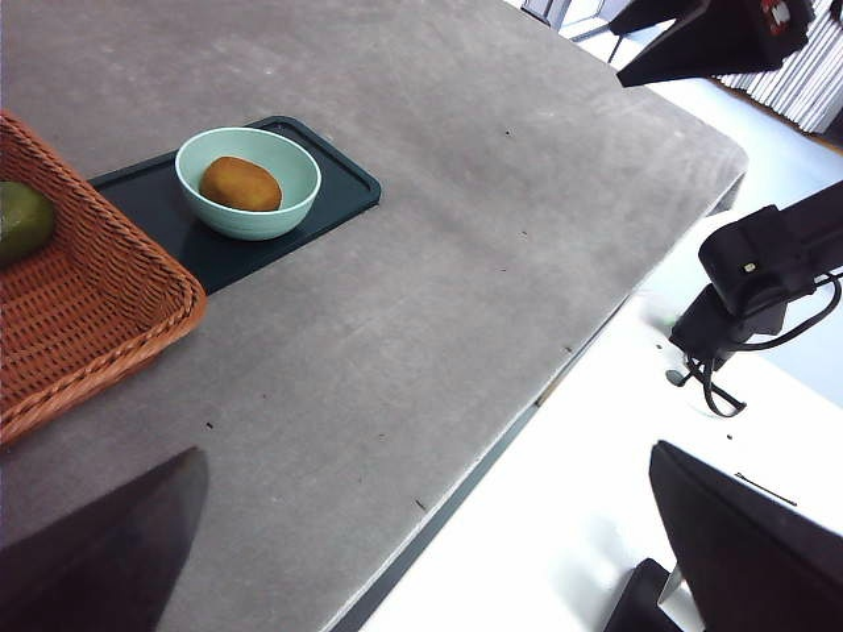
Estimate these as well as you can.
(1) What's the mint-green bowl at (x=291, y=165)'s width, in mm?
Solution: Around 120 millimeters
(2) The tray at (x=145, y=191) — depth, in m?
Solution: Around 0.553 meters
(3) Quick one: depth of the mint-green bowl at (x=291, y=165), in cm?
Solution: Around 56.8 centimeters
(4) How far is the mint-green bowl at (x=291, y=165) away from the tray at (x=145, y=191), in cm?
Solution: Around 13.4 centimeters
